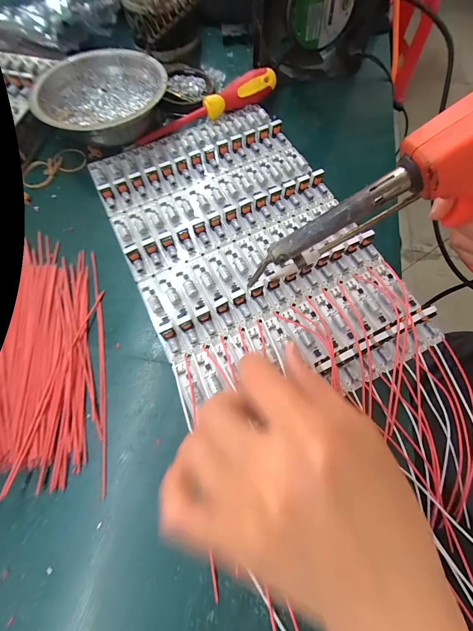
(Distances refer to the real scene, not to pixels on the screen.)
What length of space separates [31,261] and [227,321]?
0.176 m

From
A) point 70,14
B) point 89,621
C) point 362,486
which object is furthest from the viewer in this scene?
point 70,14

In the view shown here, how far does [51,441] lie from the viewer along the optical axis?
0.182 metres

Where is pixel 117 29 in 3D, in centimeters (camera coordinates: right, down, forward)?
(-16.3, -39.1, 37.9)

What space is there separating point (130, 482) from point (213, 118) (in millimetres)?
346

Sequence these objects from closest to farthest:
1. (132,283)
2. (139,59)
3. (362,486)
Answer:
1. (362,486)
2. (132,283)
3. (139,59)

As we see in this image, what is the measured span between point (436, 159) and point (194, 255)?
171 mm

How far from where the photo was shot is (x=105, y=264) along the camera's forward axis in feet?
0.784

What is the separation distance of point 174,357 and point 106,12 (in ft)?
1.612

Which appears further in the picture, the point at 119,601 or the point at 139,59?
the point at 139,59

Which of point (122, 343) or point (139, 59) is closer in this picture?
point (122, 343)

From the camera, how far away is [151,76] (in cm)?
29.6

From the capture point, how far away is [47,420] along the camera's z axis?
187mm

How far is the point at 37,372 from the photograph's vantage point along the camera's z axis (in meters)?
0.194

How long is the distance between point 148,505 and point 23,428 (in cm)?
9.6

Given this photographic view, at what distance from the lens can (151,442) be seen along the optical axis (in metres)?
0.185

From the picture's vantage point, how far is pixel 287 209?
25.3 cm

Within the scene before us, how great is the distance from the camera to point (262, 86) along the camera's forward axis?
0.290 metres

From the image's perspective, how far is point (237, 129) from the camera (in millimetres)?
296

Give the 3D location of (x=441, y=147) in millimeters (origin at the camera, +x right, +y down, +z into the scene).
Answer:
(93, -76, 125)

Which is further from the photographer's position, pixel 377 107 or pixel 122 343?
pixel 377 107

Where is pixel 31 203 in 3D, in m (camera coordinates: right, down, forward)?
(-0.194, -0.106, 0.262)

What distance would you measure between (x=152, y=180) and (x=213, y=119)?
10.6 cm
